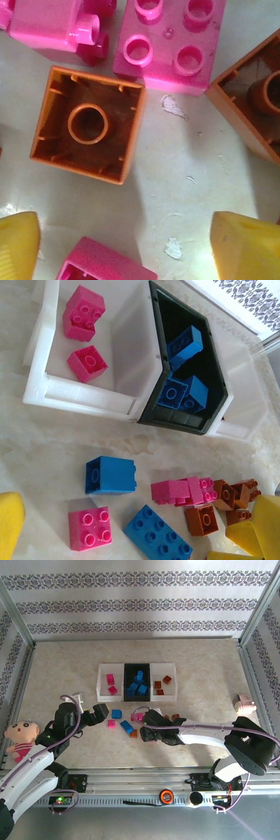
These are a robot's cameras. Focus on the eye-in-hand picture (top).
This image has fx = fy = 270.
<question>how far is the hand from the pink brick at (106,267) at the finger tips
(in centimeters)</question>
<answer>1.5</answer>
